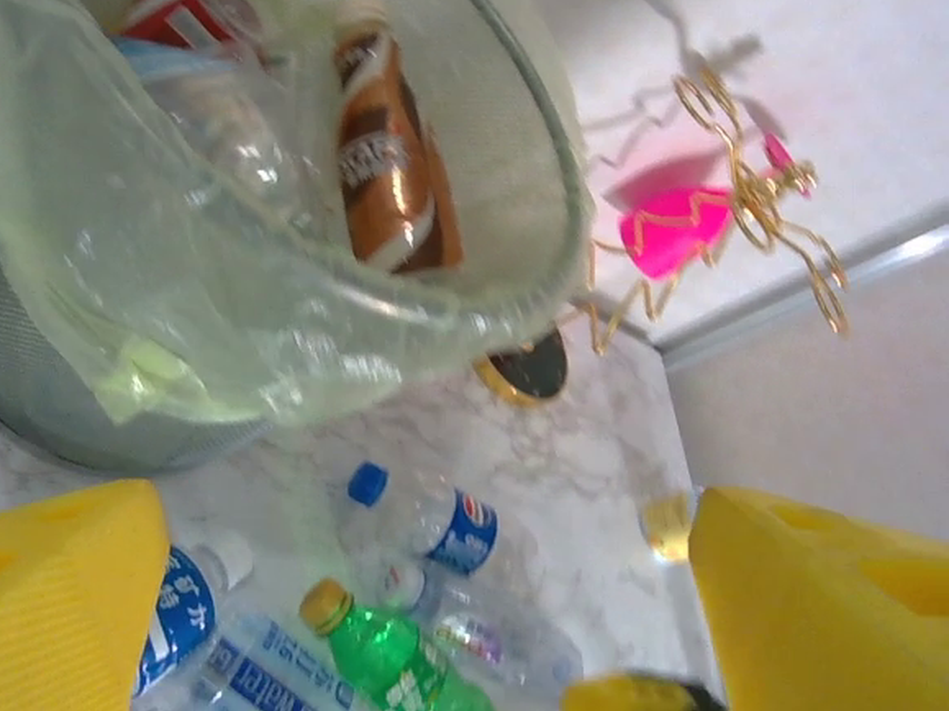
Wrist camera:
To slip past the yellow cap seen at (328, 602) without contact, should the gripper travel along the left or right part of the frame?
Right.

Would you need to add to the yellow cap seen at (328, 602)'s x-coordinate to reach the centre's x?
Yes.

